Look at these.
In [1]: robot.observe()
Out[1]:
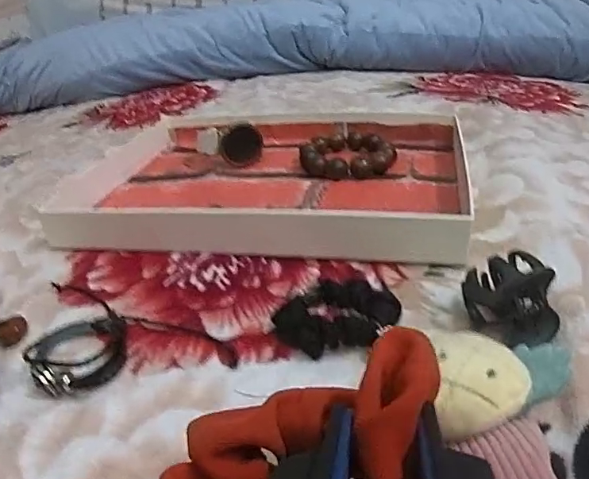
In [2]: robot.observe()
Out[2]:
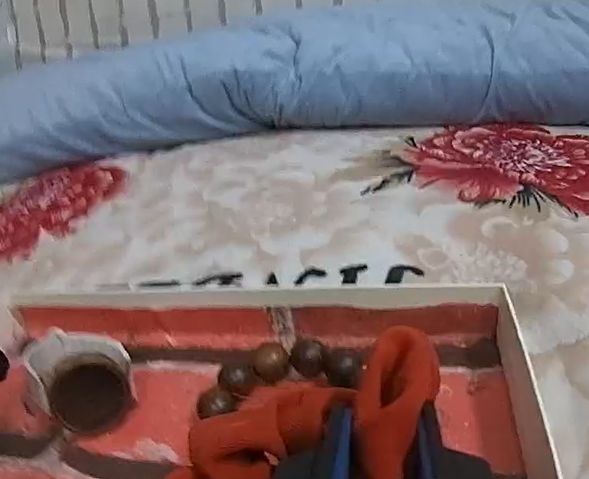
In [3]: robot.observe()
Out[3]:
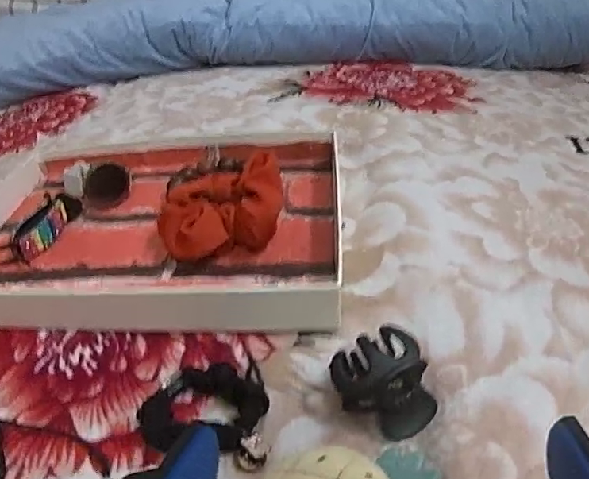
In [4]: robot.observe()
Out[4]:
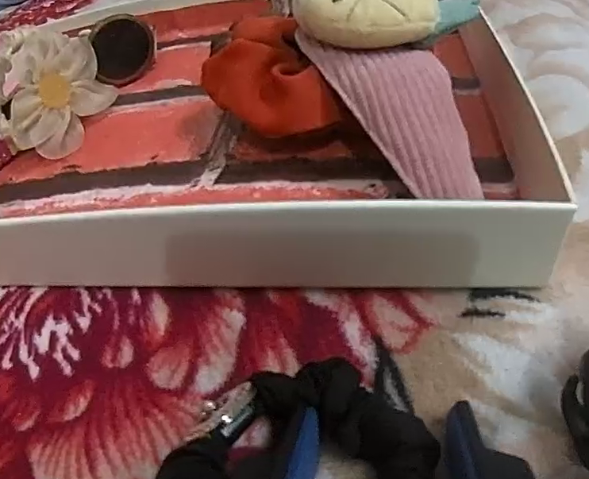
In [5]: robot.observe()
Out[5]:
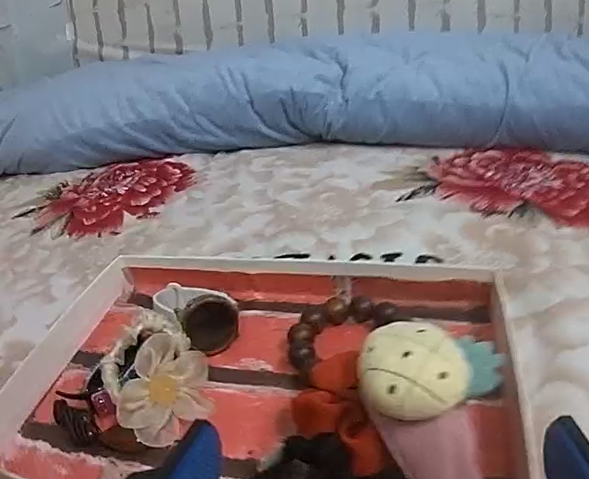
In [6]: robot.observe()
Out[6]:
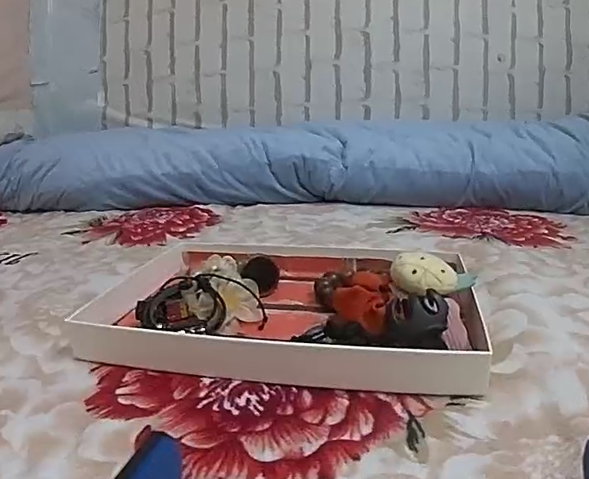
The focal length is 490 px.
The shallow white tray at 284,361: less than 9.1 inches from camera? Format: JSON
{"value": false}
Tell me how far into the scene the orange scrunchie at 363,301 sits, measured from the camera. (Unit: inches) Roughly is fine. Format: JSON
{"value_in": 15}
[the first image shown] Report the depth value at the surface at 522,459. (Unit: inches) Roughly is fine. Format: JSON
{"value_in": 6}
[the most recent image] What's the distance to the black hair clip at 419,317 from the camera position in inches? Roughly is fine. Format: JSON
{"value_in": 14}
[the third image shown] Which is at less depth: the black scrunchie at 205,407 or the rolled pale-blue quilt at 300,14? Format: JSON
{"value": "black scrunchie"}
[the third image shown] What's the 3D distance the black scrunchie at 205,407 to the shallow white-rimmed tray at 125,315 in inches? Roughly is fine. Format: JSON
{"value_in": 3}
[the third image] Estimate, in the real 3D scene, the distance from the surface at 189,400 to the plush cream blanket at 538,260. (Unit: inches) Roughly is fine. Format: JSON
{"value_in": 10}
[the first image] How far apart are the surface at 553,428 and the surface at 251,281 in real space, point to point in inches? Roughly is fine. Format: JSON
{"value_in": 8}
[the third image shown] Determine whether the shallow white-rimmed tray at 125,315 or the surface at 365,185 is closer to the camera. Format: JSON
{"value": "shallow white-rimmed tray at 125,315"}
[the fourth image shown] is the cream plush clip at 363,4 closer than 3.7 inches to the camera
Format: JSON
{"value": false}
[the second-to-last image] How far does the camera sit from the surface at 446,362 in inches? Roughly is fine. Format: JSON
{"value_in": 9}
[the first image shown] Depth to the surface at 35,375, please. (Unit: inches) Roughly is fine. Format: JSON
{"value_in": 9}
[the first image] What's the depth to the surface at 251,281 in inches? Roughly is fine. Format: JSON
{"value_in": 12}
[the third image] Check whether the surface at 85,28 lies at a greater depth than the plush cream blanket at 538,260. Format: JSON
{"value": true}
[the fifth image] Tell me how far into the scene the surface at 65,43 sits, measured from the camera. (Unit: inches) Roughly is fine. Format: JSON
{"value_in": 47}
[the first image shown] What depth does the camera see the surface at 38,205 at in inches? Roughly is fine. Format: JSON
{"value_in": 18}
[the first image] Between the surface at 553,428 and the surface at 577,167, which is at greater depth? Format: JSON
{"value": "surface at 577,167"}
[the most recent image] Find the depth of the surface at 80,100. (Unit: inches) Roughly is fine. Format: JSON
{"value_in": 57}
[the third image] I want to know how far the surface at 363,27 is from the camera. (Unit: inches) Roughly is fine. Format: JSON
{"value_in": 30}
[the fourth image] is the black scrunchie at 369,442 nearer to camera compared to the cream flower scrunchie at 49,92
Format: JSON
{"value": true}
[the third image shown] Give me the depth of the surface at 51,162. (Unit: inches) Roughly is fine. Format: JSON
{"value_in": 19}
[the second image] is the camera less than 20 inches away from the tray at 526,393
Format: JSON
{"value": true}
